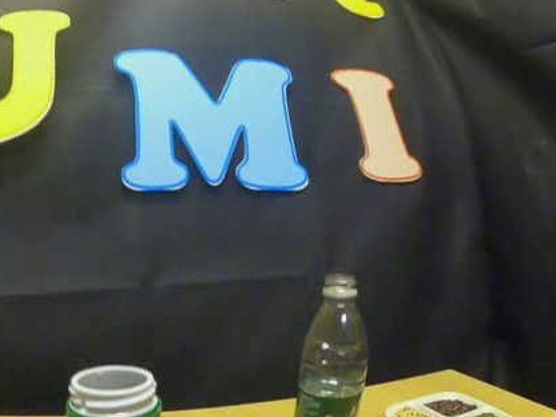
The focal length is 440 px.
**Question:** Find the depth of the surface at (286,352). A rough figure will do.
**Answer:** It's about 72 centimetres away.

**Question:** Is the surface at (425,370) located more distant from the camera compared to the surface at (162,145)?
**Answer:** Yes

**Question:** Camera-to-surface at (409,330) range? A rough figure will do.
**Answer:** That's 90 centimetres.

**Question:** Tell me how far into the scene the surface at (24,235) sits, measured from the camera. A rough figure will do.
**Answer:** Roughly 54 centimetres from the viewpoint.

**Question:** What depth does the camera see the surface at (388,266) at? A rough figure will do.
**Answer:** 89 centimetres, roughly.

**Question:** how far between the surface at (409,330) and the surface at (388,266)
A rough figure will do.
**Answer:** ~17 centimetres

